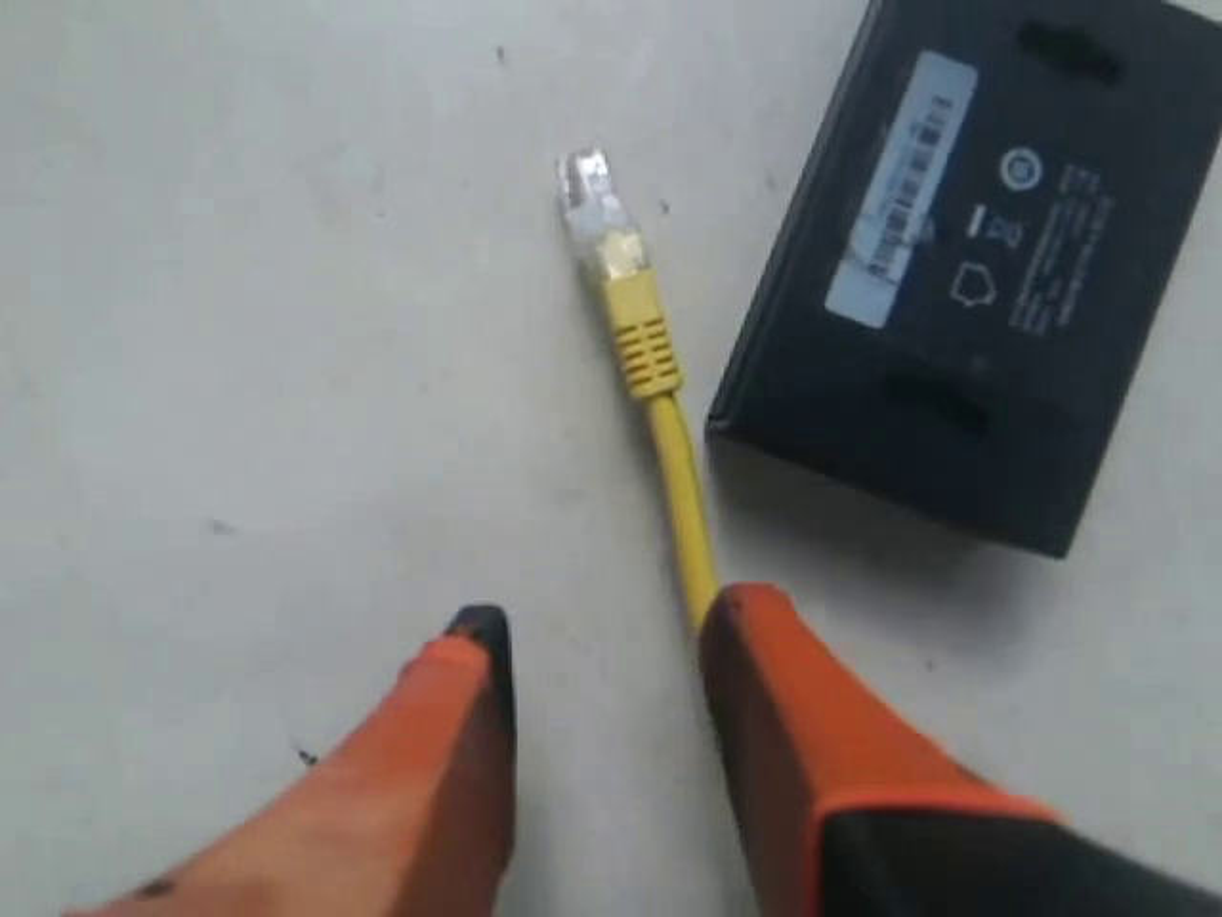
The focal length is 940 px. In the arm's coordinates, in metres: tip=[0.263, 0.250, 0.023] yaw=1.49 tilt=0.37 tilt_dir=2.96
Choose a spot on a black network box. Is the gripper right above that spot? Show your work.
Black network box: pixel (974, 258)
Where the gripper would land: (604, 623)
Offset right in the picture ≈ 0.053 m
Offset up in the picture ≈ 0.059 m
Picture right, in the arm's axes = (cos(yaw), sin(yaw)) = (cos(1.49), sin(1.49)) = (0.081, 0.997)
Picture up, in the arm's axes = (-sin(yaw), cos(yaw)) = (-0.997, 0.081)
Move = offset right · picture right + offset up · picture up = 0.053 · (0.081, 0.997) + 0.059 · (-0.997, 0.081) = (-0.055, 0.058) m
Goal = tip + move = (0.263, 0.250) + (-0.055, 0.058) = (0.208, 0.308) m
Length of the move = √((-0.055)² + 0.058²) = 0.080 m
Lined up (within 0.02 m)? 0.080 ≥ 0.02, so no
